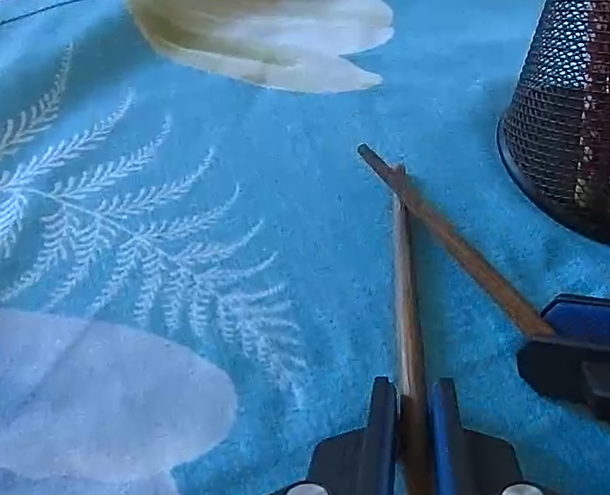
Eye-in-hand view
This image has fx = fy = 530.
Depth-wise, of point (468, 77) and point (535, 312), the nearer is point (535, 312).
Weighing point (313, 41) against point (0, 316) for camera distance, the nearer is point (0, 316).
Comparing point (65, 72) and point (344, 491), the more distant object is point (65, 72).
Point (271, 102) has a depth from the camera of 19.2 centimetres.
